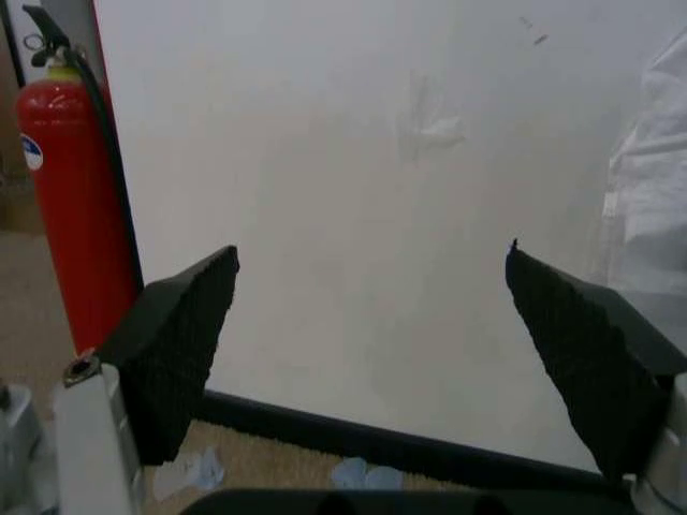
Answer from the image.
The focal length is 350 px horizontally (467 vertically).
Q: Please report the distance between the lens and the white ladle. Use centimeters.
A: not visible
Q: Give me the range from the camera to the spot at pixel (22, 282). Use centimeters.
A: 102.6
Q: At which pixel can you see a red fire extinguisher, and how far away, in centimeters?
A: (64, 194), 50.3 cm
